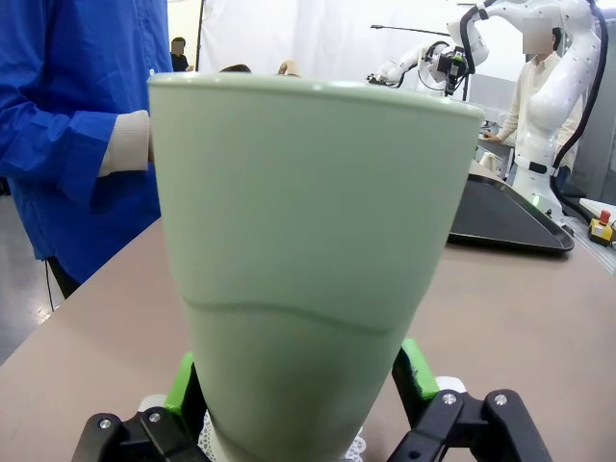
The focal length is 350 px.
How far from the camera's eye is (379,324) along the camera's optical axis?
7.6 centimetres

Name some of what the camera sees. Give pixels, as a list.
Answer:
- coaster [358,449]

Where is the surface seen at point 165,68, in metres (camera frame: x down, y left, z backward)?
(-0.284, 0.240, -0.520)

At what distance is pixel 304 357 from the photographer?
76 mm

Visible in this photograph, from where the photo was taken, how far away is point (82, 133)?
1.152ft

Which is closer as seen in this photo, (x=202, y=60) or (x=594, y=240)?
(x=594, y=240)

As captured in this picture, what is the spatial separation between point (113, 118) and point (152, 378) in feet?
1.156

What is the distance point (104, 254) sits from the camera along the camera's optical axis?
461 mm

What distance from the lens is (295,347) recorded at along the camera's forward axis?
0.245 feet

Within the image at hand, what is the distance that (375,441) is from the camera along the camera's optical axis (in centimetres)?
15.8

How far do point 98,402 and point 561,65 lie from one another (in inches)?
44.59

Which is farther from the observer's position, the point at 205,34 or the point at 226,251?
the point at 205,34

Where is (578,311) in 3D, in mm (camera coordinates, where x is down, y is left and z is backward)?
(77, -274, -267)

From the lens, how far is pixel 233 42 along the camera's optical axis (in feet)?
8.257

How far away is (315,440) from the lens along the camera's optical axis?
9.8cm

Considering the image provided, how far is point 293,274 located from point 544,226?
54.4 cm

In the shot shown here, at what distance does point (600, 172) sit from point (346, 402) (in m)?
3.987

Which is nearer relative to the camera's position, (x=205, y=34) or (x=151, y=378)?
(x=151, y=378)
